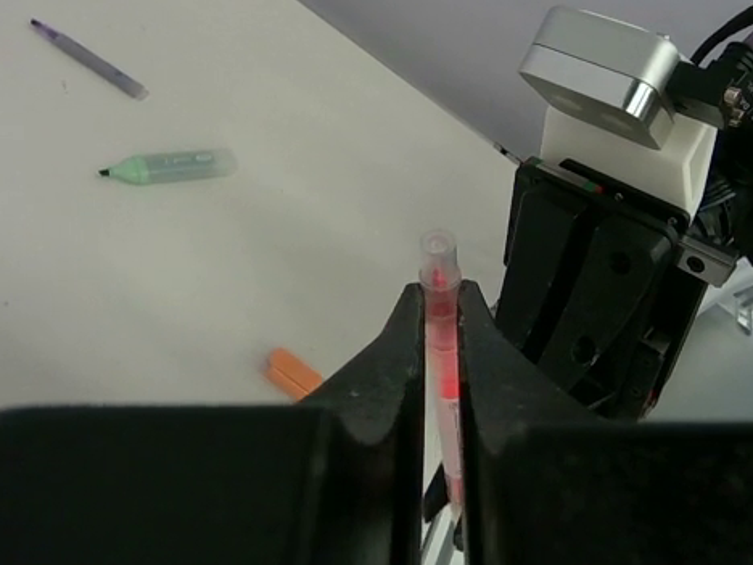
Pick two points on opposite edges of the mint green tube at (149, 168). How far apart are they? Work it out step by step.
Real size ≈ 10.5 cm
Endpoints: (100, 174), (235, 160)
Apparent size = √((235 − 100)² + (174 − 160)²) = 136 px
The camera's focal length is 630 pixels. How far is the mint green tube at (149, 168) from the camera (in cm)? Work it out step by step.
Depth = focal length × real size ÷ apparent size = 630 × 10.5 ÷ 136 = 48.6 cm
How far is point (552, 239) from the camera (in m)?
0.214
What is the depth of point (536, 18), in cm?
70.3
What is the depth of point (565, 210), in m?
0.211
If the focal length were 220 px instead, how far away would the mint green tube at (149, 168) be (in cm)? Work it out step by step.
Depth = focal length × real size ÷ apparent size = 220 × 10.5 ÷ 136 = 17.0 cm
